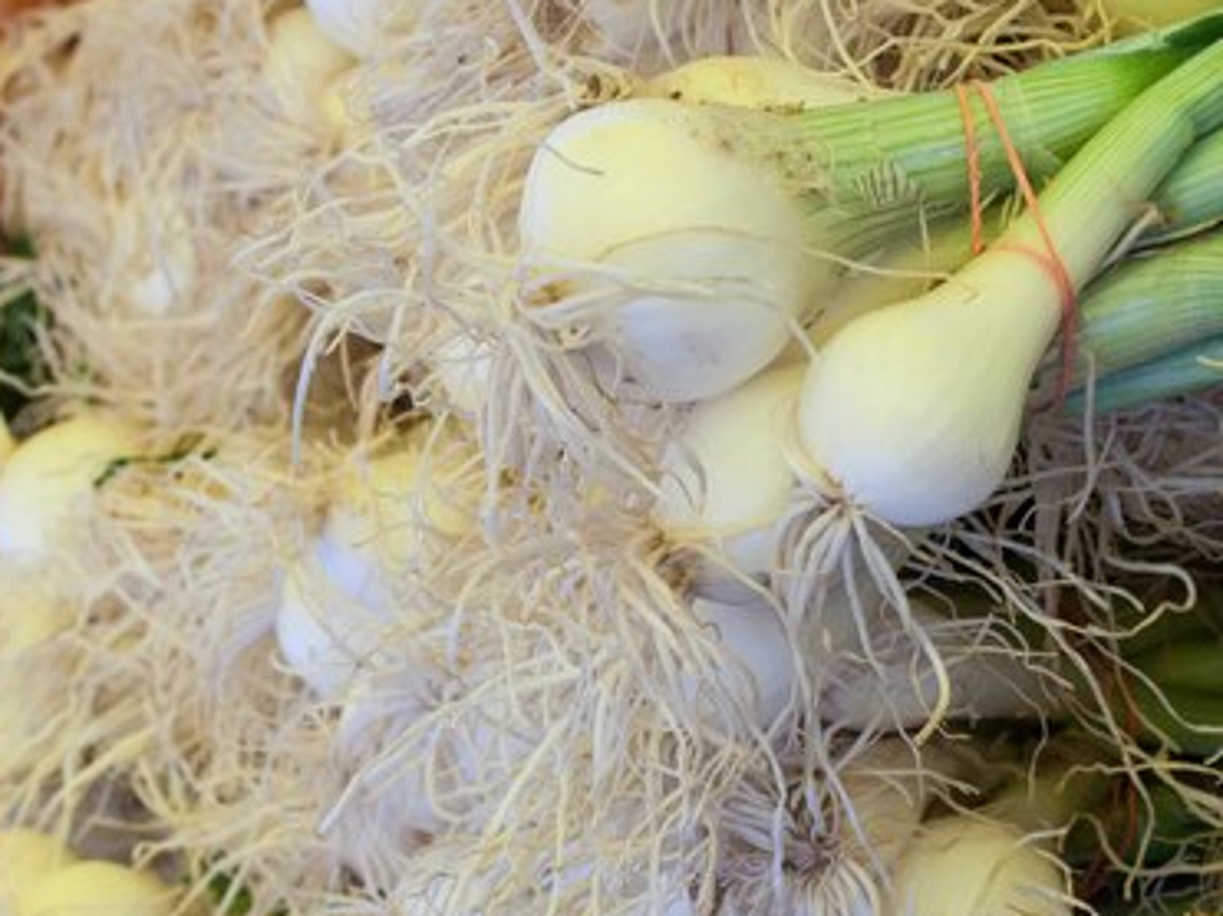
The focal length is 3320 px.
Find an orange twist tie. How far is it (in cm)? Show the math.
Position in the image: (1033, 212)
Endpoints: (964, 87), (1069, 387)
Apparent size = sqrt((1069 - 964)^2 + (387 - 87)^2) = 318 px
True size ≈ 5.5 cm
Depth = focal length * true size / apparent size = 3320 * 5.5 / 318 = 57.4 cm
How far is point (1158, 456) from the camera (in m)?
0.62
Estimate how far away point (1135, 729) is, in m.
0.65
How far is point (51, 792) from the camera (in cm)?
81.8
